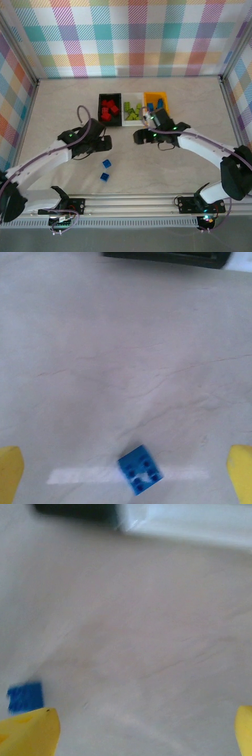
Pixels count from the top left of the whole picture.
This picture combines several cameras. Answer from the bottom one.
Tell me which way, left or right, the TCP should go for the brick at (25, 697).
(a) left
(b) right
(a)
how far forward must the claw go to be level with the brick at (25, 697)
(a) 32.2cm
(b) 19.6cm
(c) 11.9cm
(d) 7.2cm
(c)
